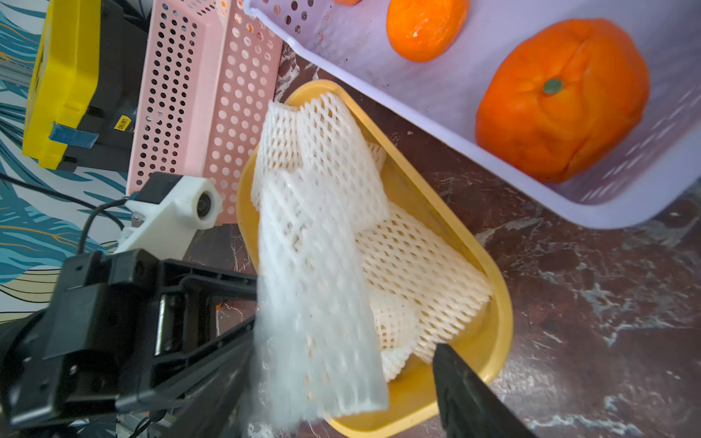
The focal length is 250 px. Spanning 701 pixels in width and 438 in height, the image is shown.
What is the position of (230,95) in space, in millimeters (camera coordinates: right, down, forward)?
(-133, -130, 287)

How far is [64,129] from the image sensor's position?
44.8cm

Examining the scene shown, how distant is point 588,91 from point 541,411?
0.602 feet

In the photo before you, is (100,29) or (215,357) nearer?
(215,357)

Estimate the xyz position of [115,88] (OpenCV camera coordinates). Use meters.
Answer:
(-0.370, -0.192, 0.397)

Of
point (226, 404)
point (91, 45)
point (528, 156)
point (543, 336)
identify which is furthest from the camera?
point (91, 45)

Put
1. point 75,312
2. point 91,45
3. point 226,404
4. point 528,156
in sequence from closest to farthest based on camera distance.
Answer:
point 226,404 < point 75,312 < point 528,156 < point 91,45

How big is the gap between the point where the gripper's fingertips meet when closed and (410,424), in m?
0.093

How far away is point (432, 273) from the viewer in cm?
16.9

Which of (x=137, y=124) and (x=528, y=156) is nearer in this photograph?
(x=528, y=156)

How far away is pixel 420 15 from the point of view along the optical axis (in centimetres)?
18.4

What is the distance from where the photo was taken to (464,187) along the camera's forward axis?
0.654 ft

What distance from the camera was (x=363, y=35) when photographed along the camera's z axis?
0.261 metres

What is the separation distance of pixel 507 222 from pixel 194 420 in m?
0.203

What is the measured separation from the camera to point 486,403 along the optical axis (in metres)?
0.065

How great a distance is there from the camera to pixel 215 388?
71 millimetres

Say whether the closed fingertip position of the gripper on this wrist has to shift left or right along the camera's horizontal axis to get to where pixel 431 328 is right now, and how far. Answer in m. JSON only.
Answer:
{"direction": "right", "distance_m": 0.059}

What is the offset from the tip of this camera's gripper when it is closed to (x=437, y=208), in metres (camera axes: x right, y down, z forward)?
(0.054, -0.054, 0.050)

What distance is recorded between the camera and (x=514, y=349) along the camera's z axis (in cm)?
17.4

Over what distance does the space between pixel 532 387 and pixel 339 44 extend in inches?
13.30

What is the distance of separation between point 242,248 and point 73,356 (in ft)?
0.856

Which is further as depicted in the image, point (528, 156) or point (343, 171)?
point (343, 171)

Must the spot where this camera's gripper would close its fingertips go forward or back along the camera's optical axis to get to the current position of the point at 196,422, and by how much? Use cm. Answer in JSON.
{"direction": "back", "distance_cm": 3.4}

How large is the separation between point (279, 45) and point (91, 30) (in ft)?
1.053

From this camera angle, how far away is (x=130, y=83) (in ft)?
1.375

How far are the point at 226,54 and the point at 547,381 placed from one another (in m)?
0.396

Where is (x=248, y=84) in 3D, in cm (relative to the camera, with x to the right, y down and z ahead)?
(-11.8, -15.1, 30.4)
